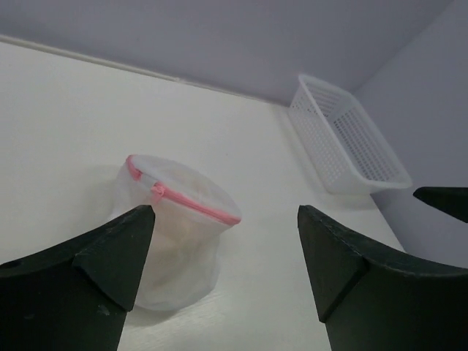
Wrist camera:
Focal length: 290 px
lateral correction for the bag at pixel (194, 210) = left
the bag forward separation from the jaw tips along the gripper's axis = 0.083 m
